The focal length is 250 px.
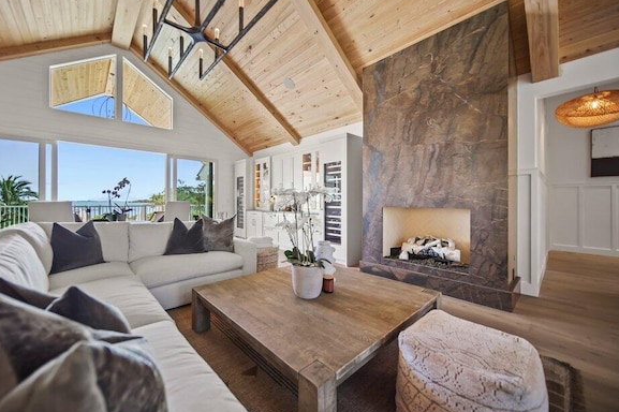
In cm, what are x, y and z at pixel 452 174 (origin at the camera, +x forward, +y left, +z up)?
(283, -155, 35)

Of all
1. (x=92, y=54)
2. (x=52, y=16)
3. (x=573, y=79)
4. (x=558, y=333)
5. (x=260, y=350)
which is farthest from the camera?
(x=92, y=54)

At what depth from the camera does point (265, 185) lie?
6023 millimetres

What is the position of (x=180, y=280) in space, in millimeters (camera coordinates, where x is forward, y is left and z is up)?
(2431, 1253, -721)

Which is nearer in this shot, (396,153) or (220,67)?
(396,153)

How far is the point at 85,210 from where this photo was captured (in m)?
4.88

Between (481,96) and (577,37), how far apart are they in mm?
1020

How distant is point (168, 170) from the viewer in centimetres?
550

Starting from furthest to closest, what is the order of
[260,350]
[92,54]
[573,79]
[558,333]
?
[92,54] → [573,79] → [558,333] → [260,350]

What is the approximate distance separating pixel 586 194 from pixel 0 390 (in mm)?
6905

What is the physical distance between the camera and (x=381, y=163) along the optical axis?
3430mm

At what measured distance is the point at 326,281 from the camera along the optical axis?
1835 millimetres

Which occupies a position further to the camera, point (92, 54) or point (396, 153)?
point (92, 54)

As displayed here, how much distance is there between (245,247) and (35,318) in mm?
2488

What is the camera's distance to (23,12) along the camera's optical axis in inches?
122

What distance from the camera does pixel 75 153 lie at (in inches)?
178

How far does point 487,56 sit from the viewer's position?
2.59 metres

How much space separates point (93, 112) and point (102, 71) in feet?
2.80

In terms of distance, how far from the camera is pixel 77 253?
2.17 m

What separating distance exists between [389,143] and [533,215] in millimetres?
1751

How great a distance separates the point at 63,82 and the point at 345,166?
5.16 metres

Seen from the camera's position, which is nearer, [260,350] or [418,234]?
[260,350]

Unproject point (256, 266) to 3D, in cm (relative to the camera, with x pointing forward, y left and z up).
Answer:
(306, 64, -73)
